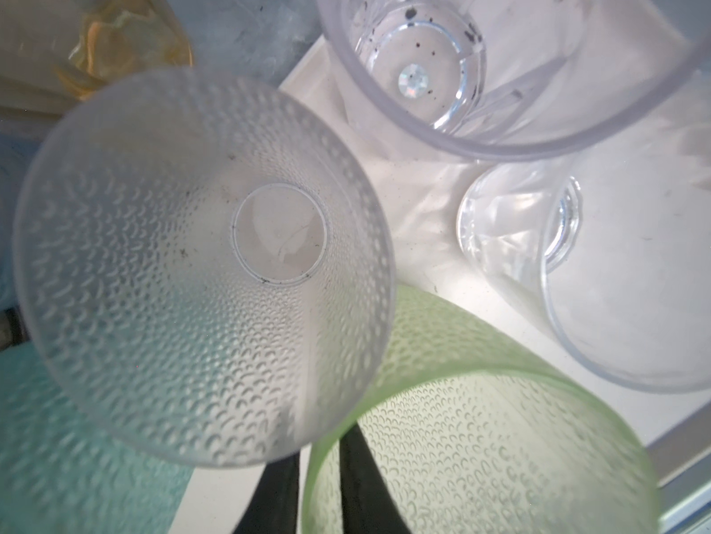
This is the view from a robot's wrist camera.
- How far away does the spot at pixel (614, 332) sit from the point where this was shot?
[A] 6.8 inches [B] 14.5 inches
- [A]
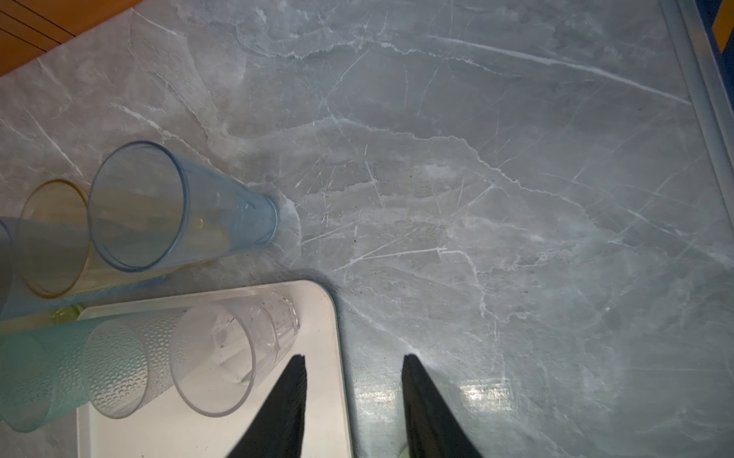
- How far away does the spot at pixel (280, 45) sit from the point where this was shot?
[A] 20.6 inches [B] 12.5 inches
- [B]
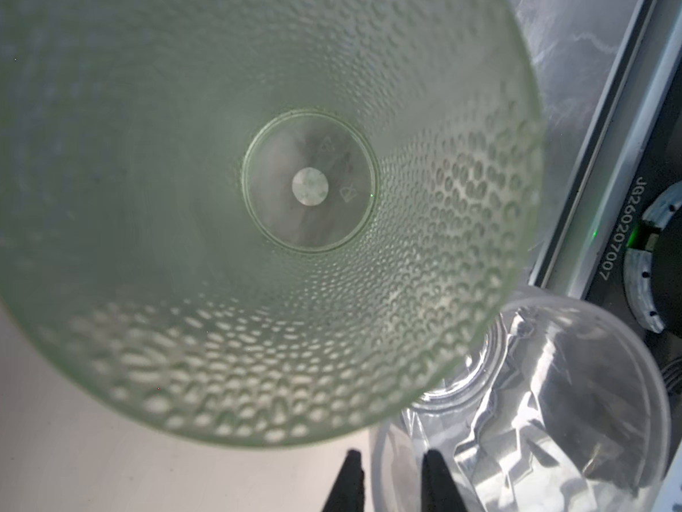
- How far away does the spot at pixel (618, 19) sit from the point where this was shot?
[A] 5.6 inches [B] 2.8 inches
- [A]
